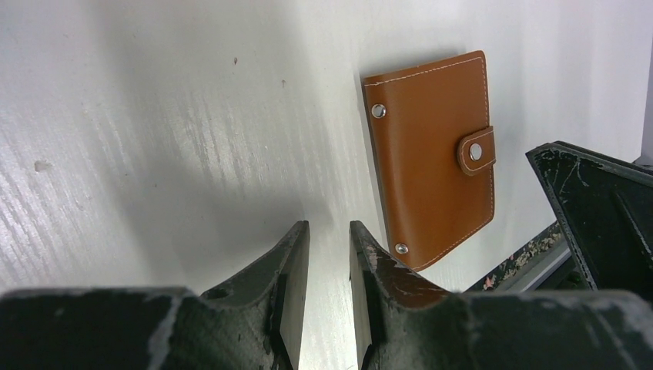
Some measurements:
The surface at <375, 243> is at a depth of 11.2cm.
Checking the card holder @ <431, 158> against the table @ <154, 116>, the one with less depth is the table.
A straight line from the table @ <154, 116> to the card holder @ <431, 158> would be 12.7cm long.
Judging by eye, the surface at <625, 17> is 31.0cm from the camera.
